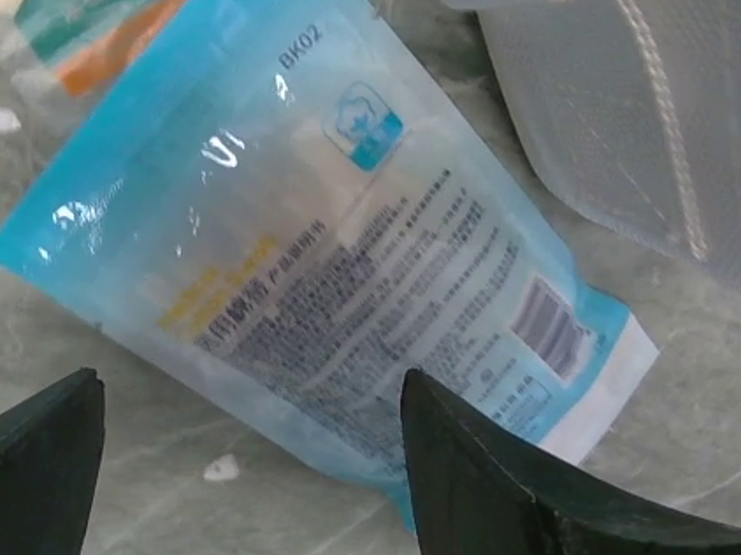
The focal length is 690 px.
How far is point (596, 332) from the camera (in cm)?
19.4
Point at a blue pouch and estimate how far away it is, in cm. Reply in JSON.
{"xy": [276, 215], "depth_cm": 15.7}
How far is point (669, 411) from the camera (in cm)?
22.8
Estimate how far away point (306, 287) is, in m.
0.162
